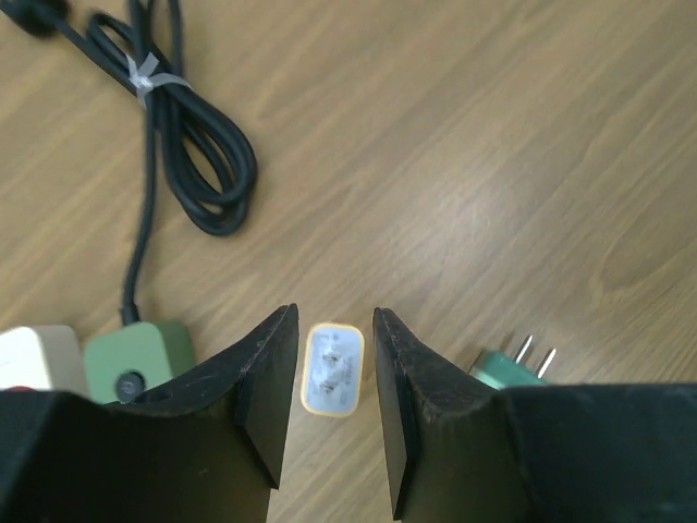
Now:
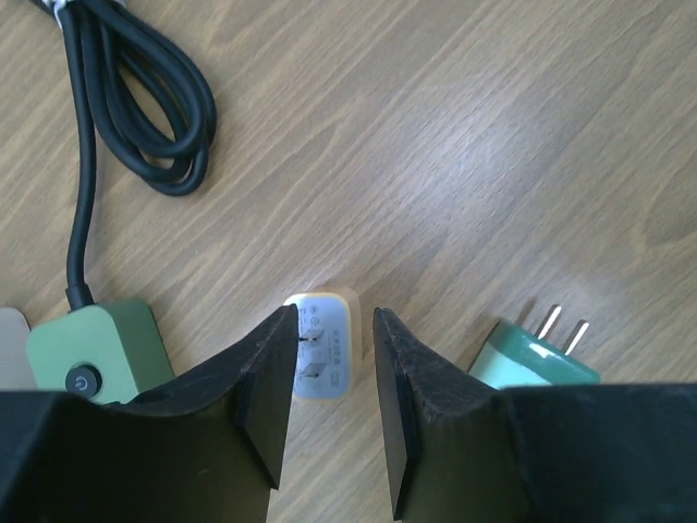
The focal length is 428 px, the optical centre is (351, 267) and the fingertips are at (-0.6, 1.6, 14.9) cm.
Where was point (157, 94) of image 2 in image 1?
[209, 155]
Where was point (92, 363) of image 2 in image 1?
[138, 370]
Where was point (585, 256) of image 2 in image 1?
[553, 298]
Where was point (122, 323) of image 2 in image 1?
[168, 337]
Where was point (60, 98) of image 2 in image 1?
[129, 155]
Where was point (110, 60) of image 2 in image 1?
[177, 128]
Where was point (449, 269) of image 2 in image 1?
[442, 305]
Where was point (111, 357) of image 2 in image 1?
[156, 366]
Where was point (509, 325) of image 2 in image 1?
[492, 352]
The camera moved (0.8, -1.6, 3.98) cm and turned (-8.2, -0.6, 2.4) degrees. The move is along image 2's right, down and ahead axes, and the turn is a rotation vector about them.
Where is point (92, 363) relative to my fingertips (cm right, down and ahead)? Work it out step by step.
Match in image 1: (138, 370)
Lens distortion: small
Without the rotation = (138, 370) rotated by (8.2, 0.6, -2.4) degrees = (152, 315)
Parallax in x = 152 - 92 = 60 px
Pixels from centre = 152 - 351 = -199 px
Depth = (focal length * move right - pixels from centre * move ahead) / parallax = (428 * 0.8 - (-199) * 3.98) / 60 = (342.4 - (-792.02)) / 60 = 1134.42 / 60 = 18.9 cm
Right of the camera ≈ -11.7 cm
Down from the camera ≈ 4.3 cm
From the fingertips = (right, down, depth) - fingertips = (-11.7, 4.3, 18.9) - (-0.6, 1.6, 14.9) = (-11.1, 2.7, 4.0) cm
Between the fingers? no
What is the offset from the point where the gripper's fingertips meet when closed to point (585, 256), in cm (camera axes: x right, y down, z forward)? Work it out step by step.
Match in image 1: (553, 298)
Lens distortion: small
Without the rotation = (553, 298) rotated by (8.2, 0.6, -2.4) degrees = (559, 228)
Parallax in y = 228 - 256 = -28 px
Pixels from centre = 228 - 267 = -39 px
Depth = (focal length * move down - pixels from centre * move ahead) / parallax = (428 * (-1.6) - (-39) * 3.98) / (-28) = (-684.8 - (-155.22)) / (-28) = -529.58 / (-28) = 18.9 cm
Right of the camera = (x - centre x) * depth / focal length = (585 - 351) * 18.9 / 428 = 10.3 cm
Down from the camera = (y - centre y) * depth / focal length = (256 - 267) * 18.9 / 428 = -0.5 cm
From the fingertips = (right, down, depth) - fingertips = (10.3, -0.5, 18.9) - (-0.6, 1.6, 14.9) = (10.9, -2.1, 4.0) cm
Between the fingers? no
